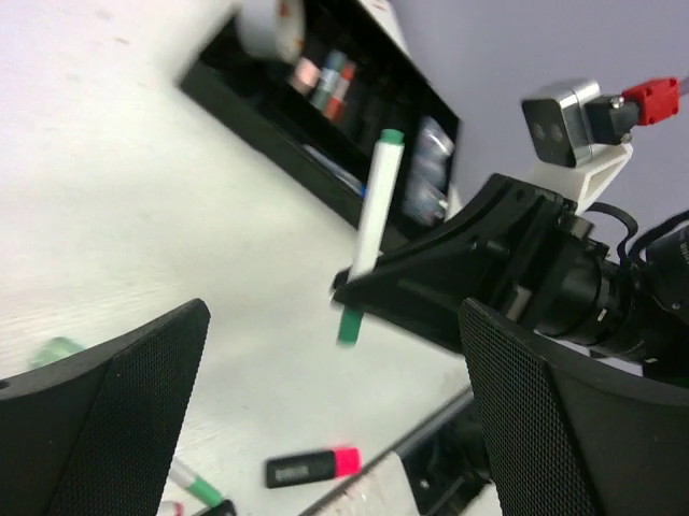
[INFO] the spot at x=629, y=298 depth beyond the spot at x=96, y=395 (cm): 14.5
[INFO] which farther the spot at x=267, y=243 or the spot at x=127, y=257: spot at x=267, y=243
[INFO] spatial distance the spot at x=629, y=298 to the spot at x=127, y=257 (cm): 36.7
